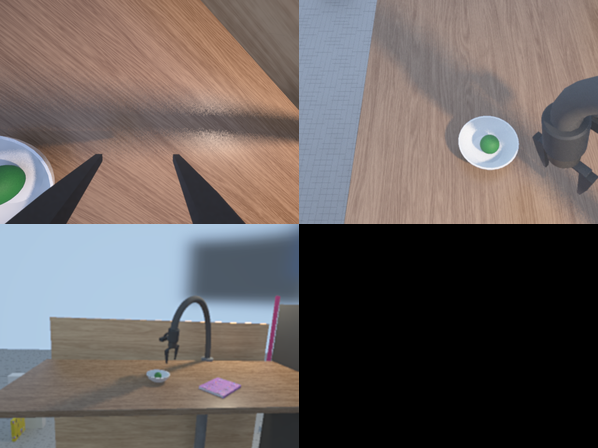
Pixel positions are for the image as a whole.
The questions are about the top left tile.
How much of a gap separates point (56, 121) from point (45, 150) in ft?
0.141

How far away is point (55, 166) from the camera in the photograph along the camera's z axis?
175mm

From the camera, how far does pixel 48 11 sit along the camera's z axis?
0.558 ft

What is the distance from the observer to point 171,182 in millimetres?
209

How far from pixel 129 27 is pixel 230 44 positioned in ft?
0.606

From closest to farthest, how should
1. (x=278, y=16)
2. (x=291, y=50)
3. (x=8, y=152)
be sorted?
1. (x=8, y=152)
2. (x=278, y=16)
3. (x=291, y=50)

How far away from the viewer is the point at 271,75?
1.178 feet

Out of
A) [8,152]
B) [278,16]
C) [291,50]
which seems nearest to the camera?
[8,152]

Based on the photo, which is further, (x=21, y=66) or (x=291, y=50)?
(x=291, y=50)

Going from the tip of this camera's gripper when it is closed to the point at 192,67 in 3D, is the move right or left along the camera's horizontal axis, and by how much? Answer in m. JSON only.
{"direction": "right", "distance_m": 0.088}

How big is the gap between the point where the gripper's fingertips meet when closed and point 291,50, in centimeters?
42.1

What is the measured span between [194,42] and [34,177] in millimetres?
320

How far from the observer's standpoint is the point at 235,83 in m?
0.229

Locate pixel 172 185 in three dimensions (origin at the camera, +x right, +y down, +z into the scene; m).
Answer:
(0.040, 0.127, 0.210)

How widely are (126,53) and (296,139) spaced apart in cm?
38.7

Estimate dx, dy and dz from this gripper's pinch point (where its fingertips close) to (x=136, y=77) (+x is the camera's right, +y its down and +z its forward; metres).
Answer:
(-0.009, -0.104, 0.066)

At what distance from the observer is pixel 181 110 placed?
0.689 feet

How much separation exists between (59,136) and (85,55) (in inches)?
4.93

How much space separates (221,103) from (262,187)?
0.195 metres

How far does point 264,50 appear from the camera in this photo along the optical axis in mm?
319

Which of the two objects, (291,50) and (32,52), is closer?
(32,52)

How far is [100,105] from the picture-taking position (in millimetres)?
185

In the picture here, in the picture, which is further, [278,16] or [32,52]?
[278,16]

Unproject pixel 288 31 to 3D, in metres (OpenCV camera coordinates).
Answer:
(0.297, -0.172, 0.260)

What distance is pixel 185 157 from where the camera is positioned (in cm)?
21.3

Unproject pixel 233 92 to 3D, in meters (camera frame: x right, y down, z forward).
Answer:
(0.159, -0.038, 0.229)
